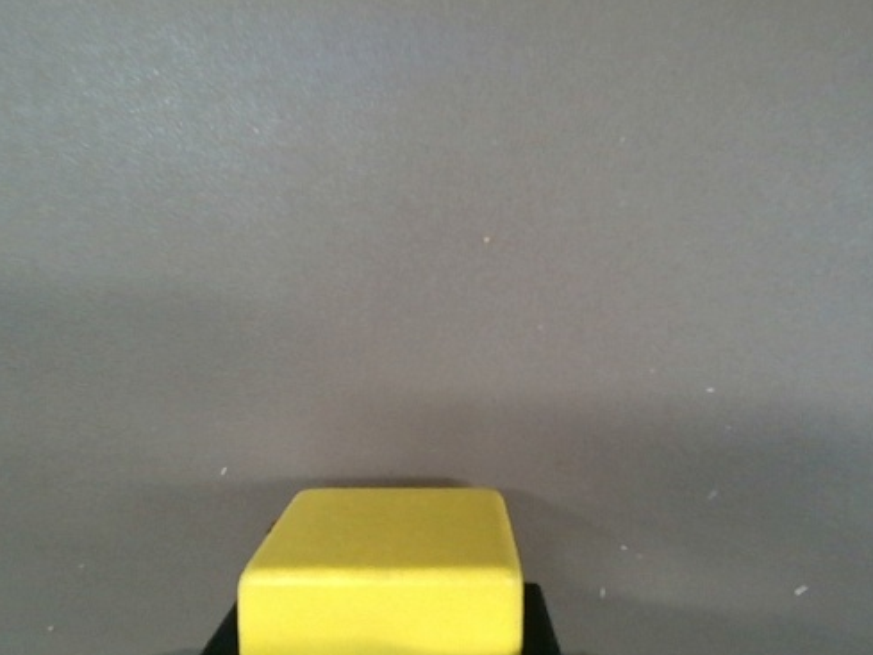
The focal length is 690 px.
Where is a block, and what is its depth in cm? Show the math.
Location: (381, 595)
Endpoints: (240, 642), (520, 642)
Size in pixels = 520 − 240 = 280 px
Actual size ≈ 5.0 cm
Distance = focal length × actual size ÷ size in pixels = 690 × 5.0 ÷ 280 = 12.3 cm
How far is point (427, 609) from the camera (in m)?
0.121
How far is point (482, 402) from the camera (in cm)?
17.2
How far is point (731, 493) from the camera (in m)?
0.173
